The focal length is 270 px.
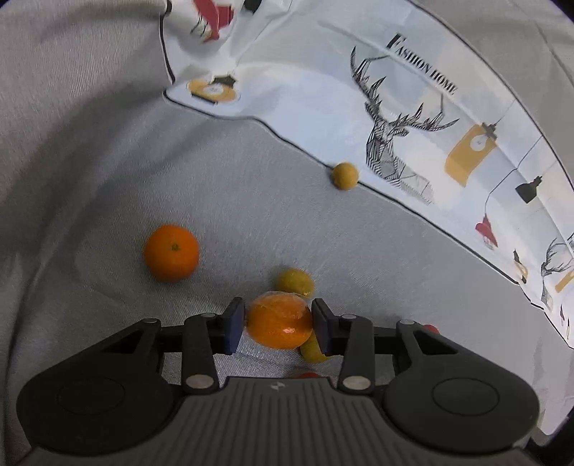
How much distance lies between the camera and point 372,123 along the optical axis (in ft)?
1.098

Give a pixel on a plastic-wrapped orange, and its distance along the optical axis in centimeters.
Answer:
(277, 331), 13.3 centimeters

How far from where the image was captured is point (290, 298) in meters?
0.144

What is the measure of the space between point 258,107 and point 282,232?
143 millimetres

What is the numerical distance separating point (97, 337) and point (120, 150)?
16.1 centimetres

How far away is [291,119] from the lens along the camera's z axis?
27.7cm

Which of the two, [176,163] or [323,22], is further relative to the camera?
[323,22]

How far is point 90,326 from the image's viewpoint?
146 mm

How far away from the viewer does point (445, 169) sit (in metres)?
0.363

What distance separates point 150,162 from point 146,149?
0.060ft

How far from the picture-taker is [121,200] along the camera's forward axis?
0.609 feet

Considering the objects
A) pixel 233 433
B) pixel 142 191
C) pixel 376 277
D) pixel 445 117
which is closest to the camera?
pixel 233 433

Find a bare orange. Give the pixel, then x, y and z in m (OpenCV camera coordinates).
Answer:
(172,252), at (-0.069, 0.008, 0.160)

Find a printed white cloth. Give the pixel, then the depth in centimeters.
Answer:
(395, 107), 33.3 centimeters

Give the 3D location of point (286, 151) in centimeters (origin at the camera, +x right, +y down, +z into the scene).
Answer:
(0.5, -9.0, 26.0)

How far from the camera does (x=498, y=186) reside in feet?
1.193

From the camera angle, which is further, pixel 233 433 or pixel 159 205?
pixel 159 205

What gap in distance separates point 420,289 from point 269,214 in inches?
7.33

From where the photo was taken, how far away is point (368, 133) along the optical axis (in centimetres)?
33.0

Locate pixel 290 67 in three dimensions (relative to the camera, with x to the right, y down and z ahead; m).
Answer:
(0.013, -0.236, 0.310)
